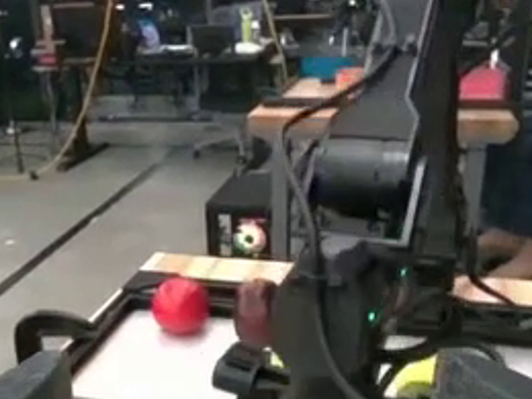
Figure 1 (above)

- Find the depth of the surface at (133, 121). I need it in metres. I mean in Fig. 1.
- 4.99 m
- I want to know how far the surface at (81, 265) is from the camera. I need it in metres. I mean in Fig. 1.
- 2.98 m
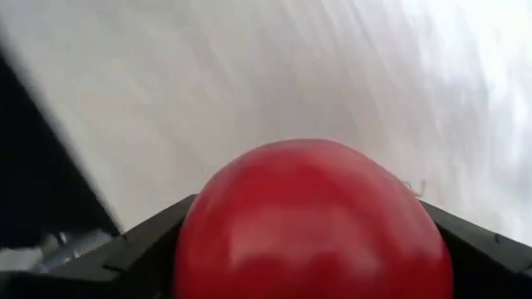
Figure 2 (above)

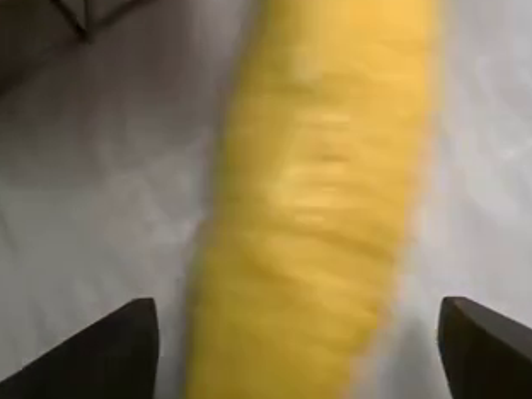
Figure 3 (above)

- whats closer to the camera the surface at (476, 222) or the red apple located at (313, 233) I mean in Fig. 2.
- The red apple located at (313, 233)
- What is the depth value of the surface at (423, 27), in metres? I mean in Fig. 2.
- 0.15 m
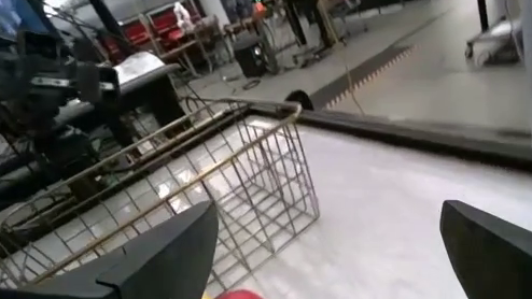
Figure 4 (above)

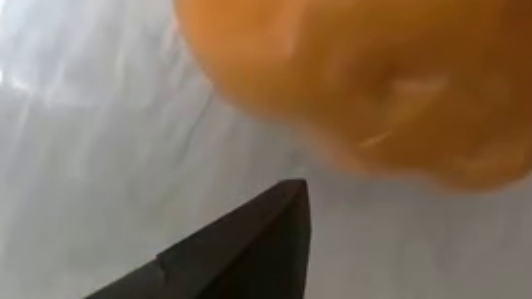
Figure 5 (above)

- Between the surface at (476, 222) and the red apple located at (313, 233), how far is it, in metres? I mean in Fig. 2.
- 0.14 m
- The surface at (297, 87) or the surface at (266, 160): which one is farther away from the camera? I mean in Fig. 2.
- The surface at (297, 87)
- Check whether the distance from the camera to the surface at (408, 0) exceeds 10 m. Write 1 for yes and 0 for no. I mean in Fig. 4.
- 0
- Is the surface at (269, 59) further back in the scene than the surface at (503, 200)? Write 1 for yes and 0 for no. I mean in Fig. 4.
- 1
